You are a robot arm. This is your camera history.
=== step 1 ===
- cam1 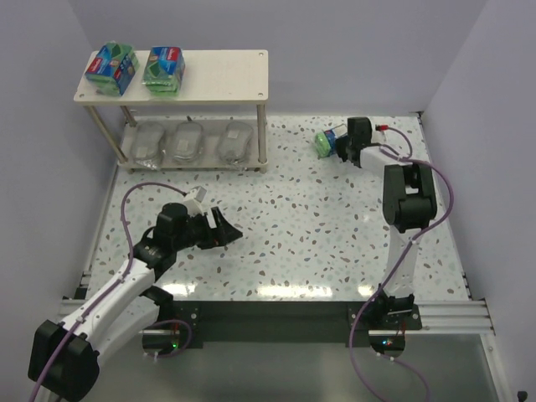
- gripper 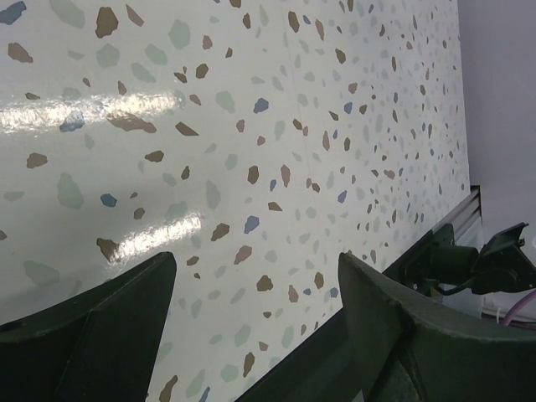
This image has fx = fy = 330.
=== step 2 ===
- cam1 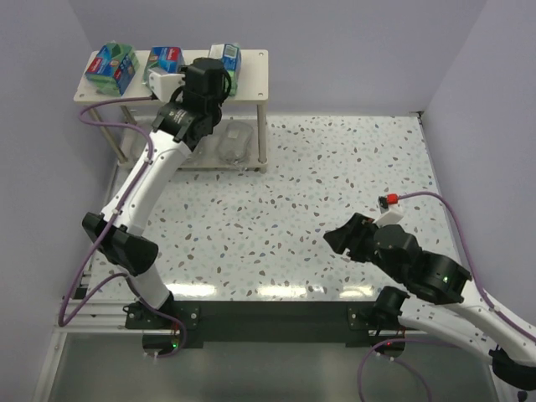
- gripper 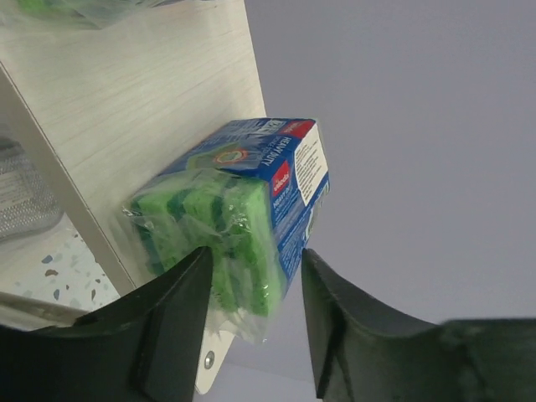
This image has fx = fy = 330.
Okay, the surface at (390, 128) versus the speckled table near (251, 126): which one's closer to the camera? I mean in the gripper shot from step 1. The speckled table near (251, 126)
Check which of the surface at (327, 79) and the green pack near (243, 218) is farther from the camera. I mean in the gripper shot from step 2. The surface at (327, 79)
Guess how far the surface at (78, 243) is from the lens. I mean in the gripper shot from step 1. 18.9 centimeters
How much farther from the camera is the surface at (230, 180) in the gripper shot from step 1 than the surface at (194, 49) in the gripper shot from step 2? 7.2 centimeters
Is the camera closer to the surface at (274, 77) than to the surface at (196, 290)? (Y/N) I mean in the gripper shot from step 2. N
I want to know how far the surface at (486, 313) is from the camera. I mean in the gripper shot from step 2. 49.6 centimeters
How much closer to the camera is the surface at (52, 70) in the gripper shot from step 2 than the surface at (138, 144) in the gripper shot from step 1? 9.6 centimeters
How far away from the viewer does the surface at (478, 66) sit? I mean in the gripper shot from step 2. 32.0 centimeters
